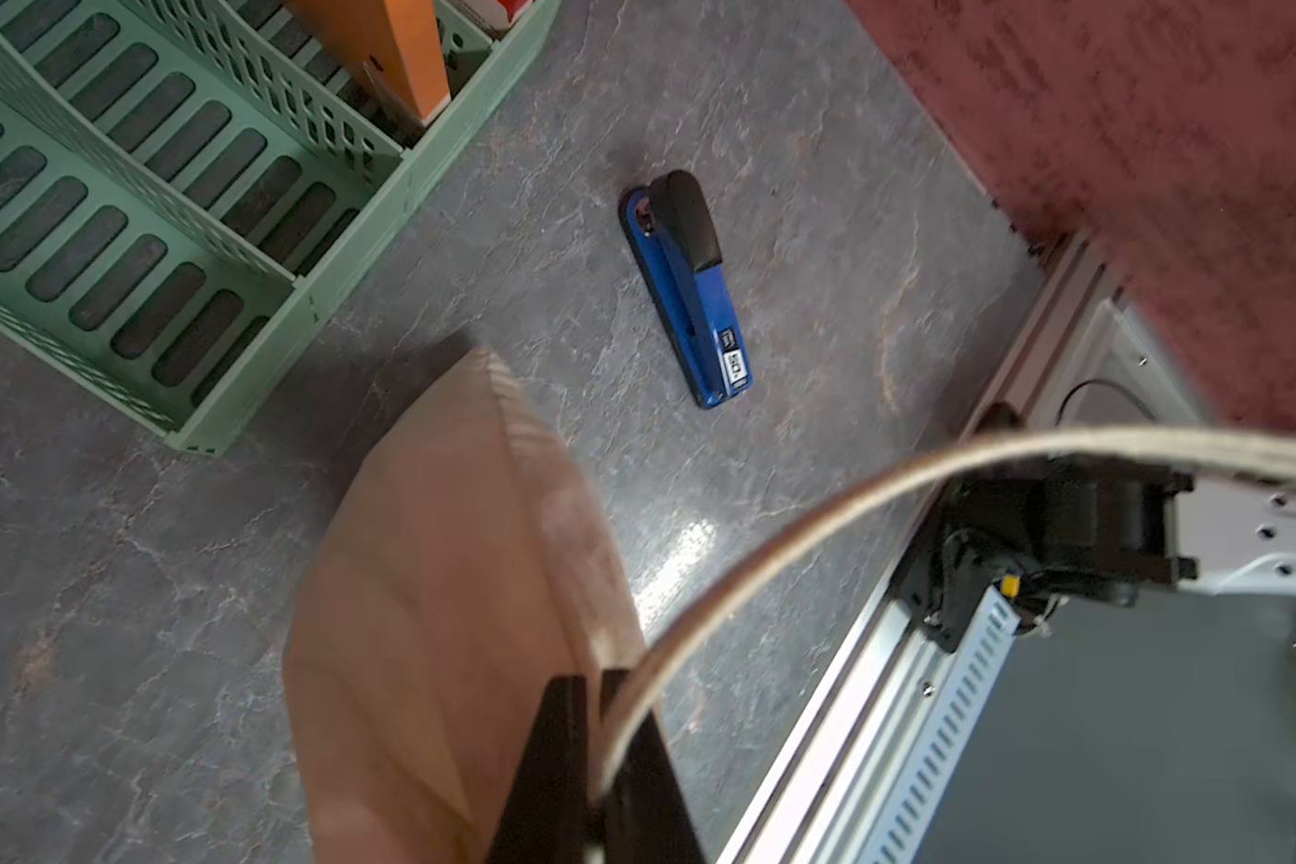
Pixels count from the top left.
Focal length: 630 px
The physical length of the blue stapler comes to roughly 14 cm.
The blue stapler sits 41 cm from the camera.
